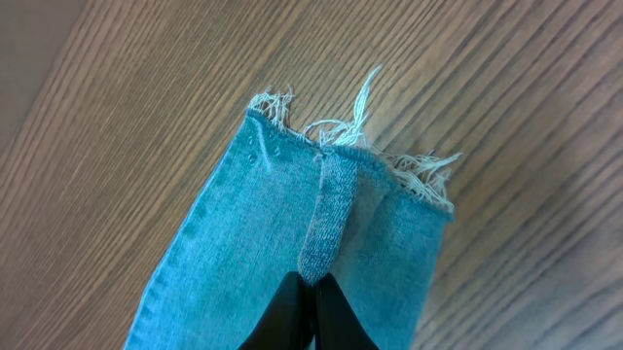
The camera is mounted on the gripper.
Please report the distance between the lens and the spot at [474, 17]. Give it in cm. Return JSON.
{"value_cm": 16.7}

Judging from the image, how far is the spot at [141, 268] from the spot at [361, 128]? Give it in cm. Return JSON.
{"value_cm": 19.1}

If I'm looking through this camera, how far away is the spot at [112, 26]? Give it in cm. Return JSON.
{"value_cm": 24.8}

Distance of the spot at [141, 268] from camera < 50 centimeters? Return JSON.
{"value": true}

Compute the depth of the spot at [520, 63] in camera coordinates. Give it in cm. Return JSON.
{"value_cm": 16.0}

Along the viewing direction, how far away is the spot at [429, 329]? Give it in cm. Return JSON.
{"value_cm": 17.2}

